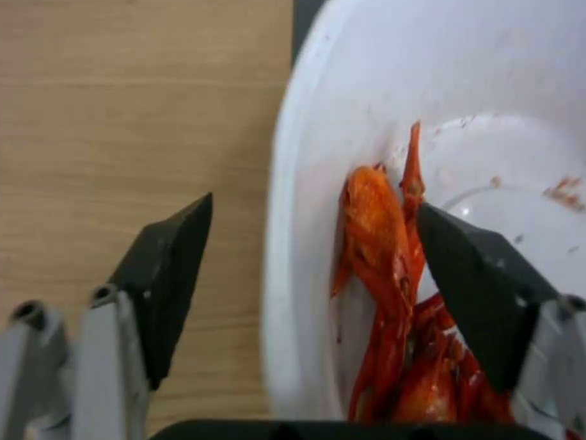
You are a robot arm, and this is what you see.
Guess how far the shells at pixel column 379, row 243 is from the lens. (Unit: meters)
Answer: 0.151 m
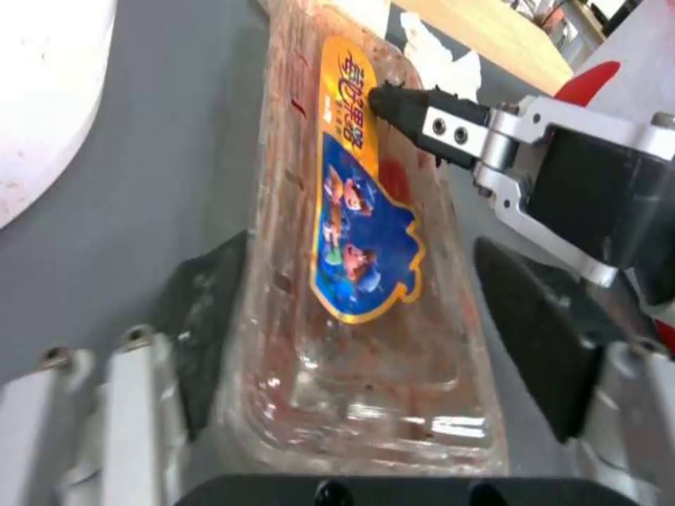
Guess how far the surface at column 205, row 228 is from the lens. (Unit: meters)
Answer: 0.143 m
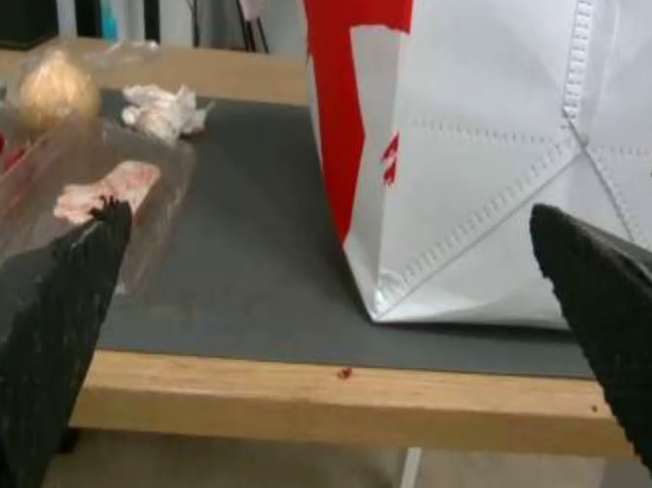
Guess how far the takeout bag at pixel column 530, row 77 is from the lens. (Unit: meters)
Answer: 0.260 m
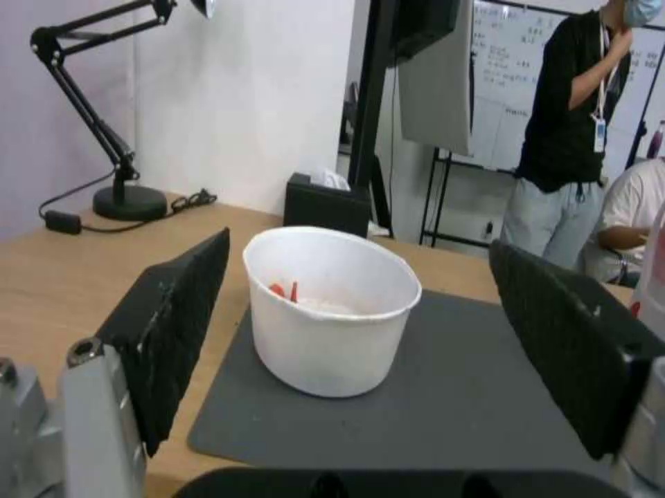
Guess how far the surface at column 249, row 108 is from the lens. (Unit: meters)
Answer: 0.863 m
